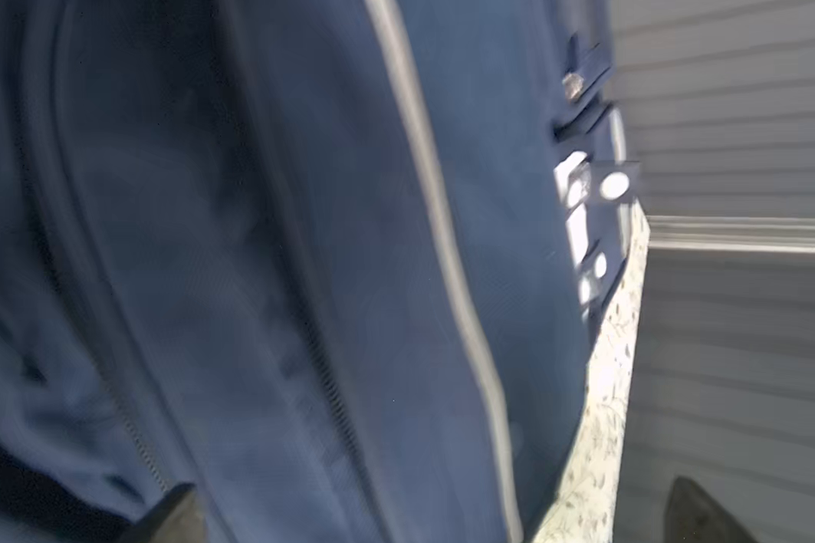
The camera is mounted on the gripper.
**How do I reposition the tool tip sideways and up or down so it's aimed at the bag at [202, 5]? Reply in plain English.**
59 mm left and 72 mm up to line up with the bag.

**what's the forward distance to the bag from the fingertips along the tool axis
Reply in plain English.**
About 87 mm.

